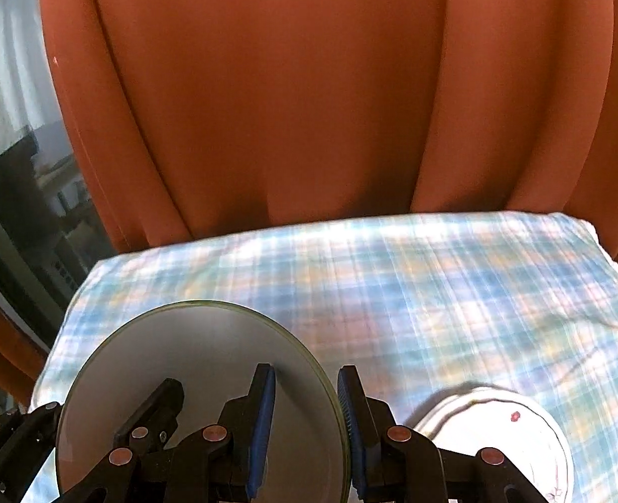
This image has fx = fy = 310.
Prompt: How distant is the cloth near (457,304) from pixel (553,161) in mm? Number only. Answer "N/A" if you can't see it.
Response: 384

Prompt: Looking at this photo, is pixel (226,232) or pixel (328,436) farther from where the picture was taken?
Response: pixel (226,232)

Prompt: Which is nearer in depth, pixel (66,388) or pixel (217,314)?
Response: pixel (217,314)

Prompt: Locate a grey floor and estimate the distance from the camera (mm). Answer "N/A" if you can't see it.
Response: N/A

